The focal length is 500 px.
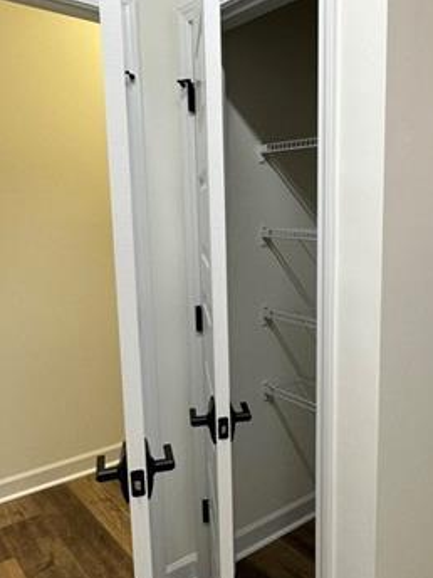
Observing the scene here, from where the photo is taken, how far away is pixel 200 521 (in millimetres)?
2026

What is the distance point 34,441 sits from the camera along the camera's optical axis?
297 centimetres

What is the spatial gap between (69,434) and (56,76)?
194 centimetres

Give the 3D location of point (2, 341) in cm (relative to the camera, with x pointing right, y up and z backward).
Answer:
(-104, -28, -285)

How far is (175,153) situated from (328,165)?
0.79m

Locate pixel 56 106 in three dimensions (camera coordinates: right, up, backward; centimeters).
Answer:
(-78, 95, -283)

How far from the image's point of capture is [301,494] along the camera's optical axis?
241 cm

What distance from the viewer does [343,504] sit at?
1309 millimetres

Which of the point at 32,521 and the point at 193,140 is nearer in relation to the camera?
the point at 193,140

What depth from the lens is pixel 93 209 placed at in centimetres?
300

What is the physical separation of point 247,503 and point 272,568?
291 millimetres

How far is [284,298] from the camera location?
7.25 feet

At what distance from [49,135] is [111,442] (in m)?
1.77

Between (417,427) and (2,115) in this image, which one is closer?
(417,427)

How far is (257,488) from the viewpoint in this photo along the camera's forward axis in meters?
2.25

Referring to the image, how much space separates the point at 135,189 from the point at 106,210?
1.32 m

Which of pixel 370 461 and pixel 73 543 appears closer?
pixel 370 461

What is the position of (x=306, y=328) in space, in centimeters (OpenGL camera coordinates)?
(43, -18, -222)

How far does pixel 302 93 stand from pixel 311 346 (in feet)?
3.72

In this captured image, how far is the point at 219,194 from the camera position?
3.76ft

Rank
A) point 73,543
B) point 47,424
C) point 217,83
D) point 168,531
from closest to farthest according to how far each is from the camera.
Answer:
point 217,83
point 168,531
point 73,543
point 47,424

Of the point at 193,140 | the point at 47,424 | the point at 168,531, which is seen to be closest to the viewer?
the point at 193,140

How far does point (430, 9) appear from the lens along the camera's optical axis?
1107 mm
